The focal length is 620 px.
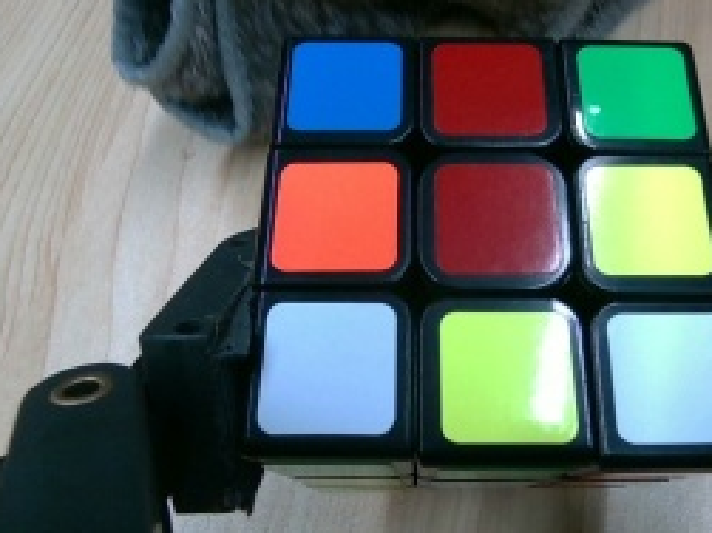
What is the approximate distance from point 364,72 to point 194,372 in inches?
1.97

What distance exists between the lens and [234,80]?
6.72 inches

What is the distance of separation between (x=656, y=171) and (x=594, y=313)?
0.076 feet

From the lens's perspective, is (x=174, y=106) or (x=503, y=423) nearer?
(x=503, y=423)

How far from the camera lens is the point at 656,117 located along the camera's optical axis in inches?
3.35

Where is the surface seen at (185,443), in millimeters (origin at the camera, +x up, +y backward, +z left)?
(-22, -79, 21)

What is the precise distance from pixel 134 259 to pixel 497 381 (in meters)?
0.13

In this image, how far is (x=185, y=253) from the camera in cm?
17.2

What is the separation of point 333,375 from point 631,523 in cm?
8.3

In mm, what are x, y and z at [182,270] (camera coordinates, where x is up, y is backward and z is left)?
(-1, -170, 45)

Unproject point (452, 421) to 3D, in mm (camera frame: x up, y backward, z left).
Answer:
(-19, -73, -12)

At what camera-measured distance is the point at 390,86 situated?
0.302 feet

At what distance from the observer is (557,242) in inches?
3.15

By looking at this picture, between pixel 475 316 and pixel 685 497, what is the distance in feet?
0.26

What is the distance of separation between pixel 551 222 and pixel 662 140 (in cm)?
2.1

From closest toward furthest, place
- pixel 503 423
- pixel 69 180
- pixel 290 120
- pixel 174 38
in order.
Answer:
pixel 503 423, pixel 290 120, pixel 174 38, pixel 69 180

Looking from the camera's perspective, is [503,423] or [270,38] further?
[270,38]

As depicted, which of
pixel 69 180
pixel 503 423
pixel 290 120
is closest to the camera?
pixel 503 423

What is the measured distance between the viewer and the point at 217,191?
18.0 cm

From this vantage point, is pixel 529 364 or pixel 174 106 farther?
pixel 174 106

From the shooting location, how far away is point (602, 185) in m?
0.08

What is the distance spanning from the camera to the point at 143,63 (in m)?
0.17

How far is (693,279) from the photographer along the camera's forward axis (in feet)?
0.25
